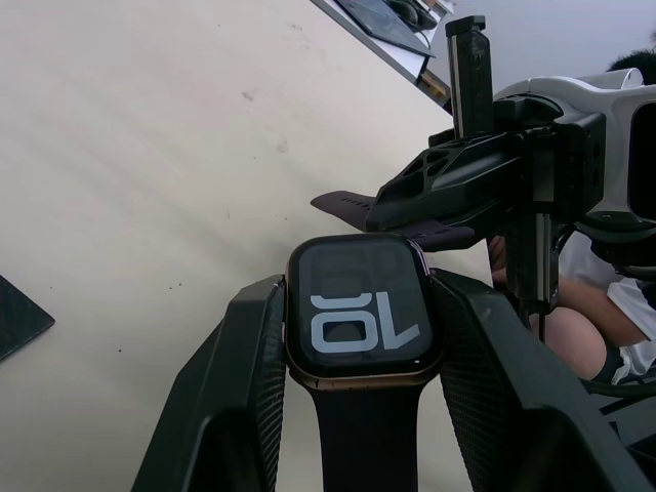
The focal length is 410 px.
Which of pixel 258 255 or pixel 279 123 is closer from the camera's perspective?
pixel 258 255

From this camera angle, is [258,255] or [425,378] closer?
[425,378]

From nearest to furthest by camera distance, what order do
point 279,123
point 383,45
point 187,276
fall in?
point 187,276 → point 279,123 → point 383,45

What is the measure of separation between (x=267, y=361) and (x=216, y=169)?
0.20m

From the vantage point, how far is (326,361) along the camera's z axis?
81mm

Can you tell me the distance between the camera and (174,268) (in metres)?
0.19

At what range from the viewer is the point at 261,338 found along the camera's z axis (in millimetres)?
70

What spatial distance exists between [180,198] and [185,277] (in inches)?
1.97

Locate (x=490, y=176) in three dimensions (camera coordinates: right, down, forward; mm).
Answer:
(50, -21, 124)

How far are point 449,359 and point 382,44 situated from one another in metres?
0.66

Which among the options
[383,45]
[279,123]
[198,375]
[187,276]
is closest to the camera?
[198,375]

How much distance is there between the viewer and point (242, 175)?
0.839 feet

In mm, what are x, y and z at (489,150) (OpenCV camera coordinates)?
(51, -30, 127)

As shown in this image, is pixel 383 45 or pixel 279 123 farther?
pixel 383 45

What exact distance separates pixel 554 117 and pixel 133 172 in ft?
0.63

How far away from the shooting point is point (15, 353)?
132 mm

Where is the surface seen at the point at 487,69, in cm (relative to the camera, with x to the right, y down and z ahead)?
(5.5, -6.1, 13.8)

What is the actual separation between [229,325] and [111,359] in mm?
102

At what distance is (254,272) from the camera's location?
0.21 metres

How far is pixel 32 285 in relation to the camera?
15.0 cm

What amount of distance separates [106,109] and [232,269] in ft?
0.38

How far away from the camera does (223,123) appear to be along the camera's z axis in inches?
10.94

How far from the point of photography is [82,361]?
5.64 inches
